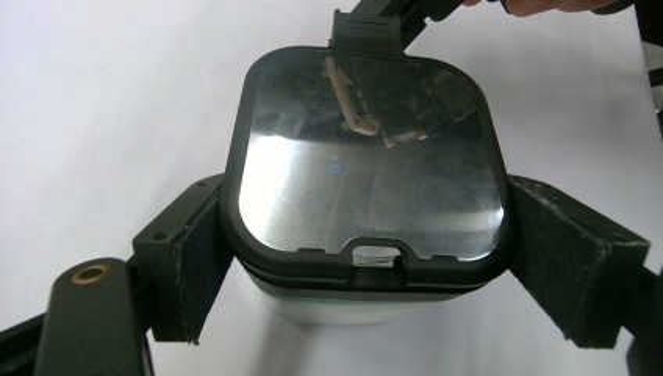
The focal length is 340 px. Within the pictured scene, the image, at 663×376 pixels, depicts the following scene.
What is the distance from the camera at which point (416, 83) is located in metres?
0.094

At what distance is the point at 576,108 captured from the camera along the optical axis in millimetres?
223

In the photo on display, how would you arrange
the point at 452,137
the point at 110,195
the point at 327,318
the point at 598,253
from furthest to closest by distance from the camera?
the point at 110,195
the point at 327,318
the point at 452,137
the point at 598,253

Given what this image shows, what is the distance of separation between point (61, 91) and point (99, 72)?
0.023 m

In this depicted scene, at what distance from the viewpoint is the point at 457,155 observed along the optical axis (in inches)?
3.37

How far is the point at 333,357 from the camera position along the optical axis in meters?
0.147

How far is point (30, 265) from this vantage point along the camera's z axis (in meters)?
0.153

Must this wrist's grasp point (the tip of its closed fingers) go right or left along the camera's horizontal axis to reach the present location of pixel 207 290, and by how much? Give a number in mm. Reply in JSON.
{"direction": "left", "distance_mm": 40}

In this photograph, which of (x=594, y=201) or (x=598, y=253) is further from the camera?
(x=594, y=201)

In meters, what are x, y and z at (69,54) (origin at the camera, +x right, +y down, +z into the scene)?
(-0.163, -0.084, 0.210)

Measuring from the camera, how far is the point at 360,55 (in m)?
0.097

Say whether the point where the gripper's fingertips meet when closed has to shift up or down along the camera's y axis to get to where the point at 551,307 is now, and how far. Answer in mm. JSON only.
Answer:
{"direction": "down", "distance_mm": 26}

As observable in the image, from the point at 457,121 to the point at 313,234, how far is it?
0.049 metres

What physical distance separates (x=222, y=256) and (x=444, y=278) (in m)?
0.055

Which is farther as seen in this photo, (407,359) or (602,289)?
(407,359)

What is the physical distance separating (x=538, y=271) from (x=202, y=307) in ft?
0.263

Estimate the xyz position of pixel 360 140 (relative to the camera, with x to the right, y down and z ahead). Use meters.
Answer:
(0.007, -0.012, 0.085)

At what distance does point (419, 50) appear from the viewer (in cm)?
23.5

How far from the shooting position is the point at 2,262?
0.153 m

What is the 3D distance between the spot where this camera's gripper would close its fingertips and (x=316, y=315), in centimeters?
4.7

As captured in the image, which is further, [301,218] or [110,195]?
[110,195]

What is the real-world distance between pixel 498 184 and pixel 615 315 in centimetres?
3.5

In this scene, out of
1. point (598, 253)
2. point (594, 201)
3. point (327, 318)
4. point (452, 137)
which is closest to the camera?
point (598, 253)

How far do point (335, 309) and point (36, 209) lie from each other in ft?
0.532

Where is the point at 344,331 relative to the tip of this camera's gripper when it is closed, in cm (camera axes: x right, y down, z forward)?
(-0.4, 6.2, 4.0)

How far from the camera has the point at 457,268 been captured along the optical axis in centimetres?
7.3

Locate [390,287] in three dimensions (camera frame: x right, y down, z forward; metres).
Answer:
(0.013, 0.022, 0.075)
